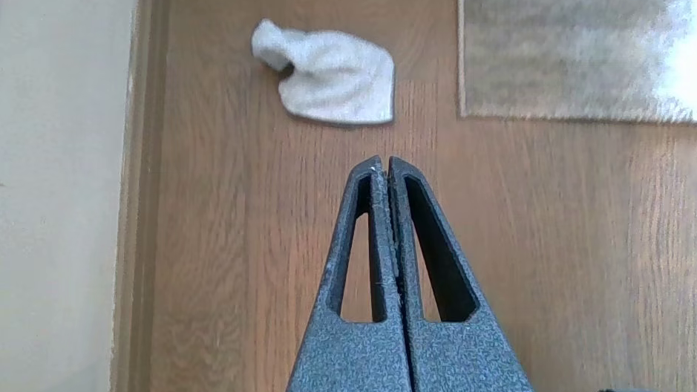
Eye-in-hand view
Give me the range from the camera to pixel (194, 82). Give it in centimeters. about 64.4 cm
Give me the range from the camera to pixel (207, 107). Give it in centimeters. about 64.3 cm
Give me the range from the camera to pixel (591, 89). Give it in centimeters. about 64.7 cm
